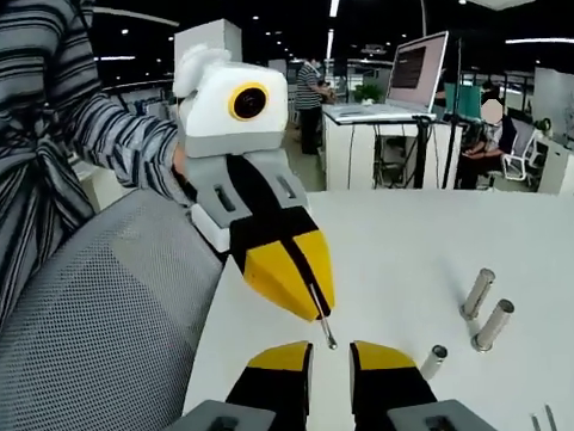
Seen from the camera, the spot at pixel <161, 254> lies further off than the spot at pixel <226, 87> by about 0.152 m.
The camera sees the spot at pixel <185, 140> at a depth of 0.154 m.
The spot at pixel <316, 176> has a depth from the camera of 2.794 m.
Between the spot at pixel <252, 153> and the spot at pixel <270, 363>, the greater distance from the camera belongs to the spot at pixel <252, 153>.
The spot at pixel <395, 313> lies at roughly 0.251 m from the camera.
